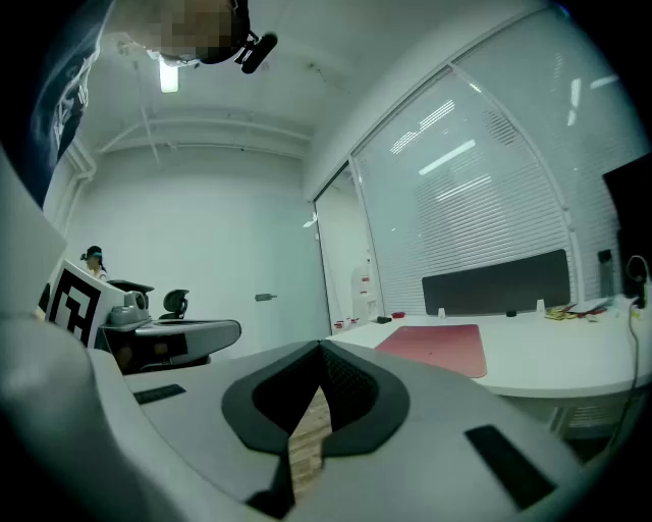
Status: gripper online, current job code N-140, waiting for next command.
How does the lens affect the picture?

It is a wide fisheye view with curved lines and dark corners.

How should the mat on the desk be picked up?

Lift one edge or corner first, then grip it and peel it up gently.

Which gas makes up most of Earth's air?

Nitrogen

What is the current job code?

N-140

the depth at the red sheet near (x=435, y=349) (m)?

Around 0.43 m.

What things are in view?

A white desk, a reddish mat, glass panels, an office chair and a black-and-white marker.

